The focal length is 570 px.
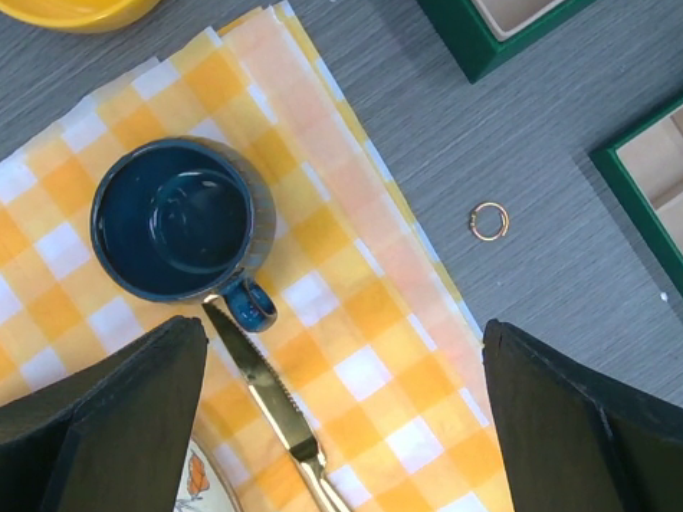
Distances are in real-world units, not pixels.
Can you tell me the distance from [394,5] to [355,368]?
8.11 inches

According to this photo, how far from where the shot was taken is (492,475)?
320 mm

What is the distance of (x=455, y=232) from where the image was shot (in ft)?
1.053

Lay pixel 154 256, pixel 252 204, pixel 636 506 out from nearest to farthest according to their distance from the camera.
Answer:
pixel 636 506
pixel 252 204
pixel 154 256

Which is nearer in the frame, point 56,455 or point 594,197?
point 56,455

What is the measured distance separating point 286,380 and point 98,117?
182mm

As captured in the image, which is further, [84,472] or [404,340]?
[404,340]

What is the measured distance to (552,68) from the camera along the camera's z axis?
1.033 ft

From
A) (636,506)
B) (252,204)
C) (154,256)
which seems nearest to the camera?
(636,506)

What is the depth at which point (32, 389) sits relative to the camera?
0.328m

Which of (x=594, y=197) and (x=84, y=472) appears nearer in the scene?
(x=84, y=472)

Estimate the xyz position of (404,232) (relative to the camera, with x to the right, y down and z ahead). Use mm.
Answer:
(36, -13, 317)

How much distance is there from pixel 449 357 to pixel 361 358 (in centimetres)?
5.0

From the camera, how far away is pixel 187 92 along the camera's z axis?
0.316 meters

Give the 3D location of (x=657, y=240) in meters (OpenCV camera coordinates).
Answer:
(0.174, -0.008, 0.305)

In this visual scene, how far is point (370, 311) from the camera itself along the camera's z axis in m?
0.319

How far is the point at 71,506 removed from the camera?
7.8 centimetres

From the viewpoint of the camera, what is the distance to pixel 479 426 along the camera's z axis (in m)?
0.319

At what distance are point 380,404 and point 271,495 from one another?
0.273ft

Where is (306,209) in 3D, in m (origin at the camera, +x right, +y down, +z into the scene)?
(-0.019, -0.026, 0.317)

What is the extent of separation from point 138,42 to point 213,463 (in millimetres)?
238

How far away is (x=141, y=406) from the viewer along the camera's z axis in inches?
4.09

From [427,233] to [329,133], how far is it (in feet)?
0.258
